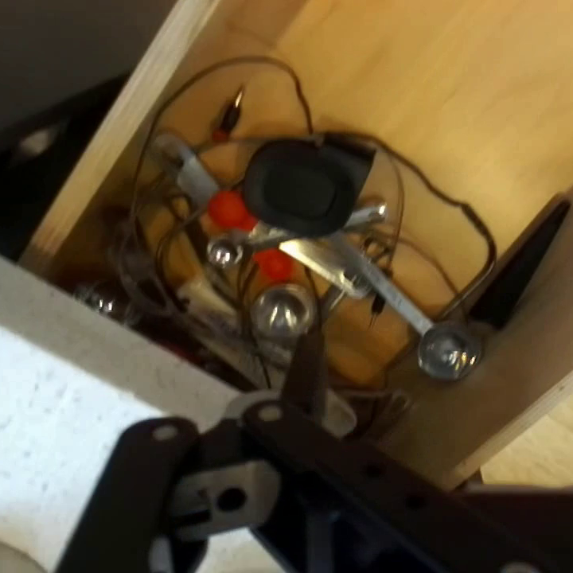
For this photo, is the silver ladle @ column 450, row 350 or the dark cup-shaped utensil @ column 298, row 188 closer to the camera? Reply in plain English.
In this photo, of the silver ladle @ column 450, row 350 and the dark cup-shaped utensil @ column 298, row 188, the one closer to the camera is the dark cup-shaped utensil.
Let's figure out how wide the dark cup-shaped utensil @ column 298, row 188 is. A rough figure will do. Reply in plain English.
The estimated width of the dark cup-shaped utensil @ column 298, row 188 is 0.06 meters.
